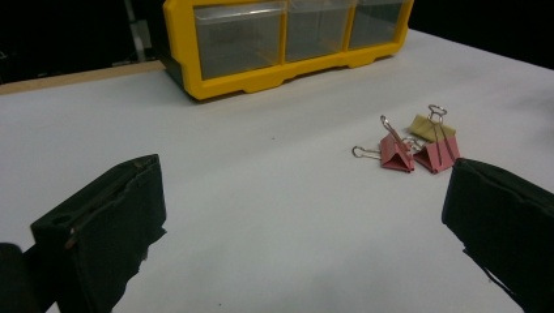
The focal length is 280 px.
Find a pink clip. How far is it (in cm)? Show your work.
Pixel: (437, 155)
Opposite edges: (432, 142), (441, 170)
Apparent span = √((441 - 432)² + (170 - 142)²) = 29 px
Physical span ≈ 2.8 cm
Depth = focal length · physical span / apparent span = 280 · 2.8 / 29 = 27.0 cm
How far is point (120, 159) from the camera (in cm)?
25.5
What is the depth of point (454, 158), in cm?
26.8
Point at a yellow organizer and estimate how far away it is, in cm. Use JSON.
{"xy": [247, 43], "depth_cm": 34.0}
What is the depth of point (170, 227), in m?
0.203
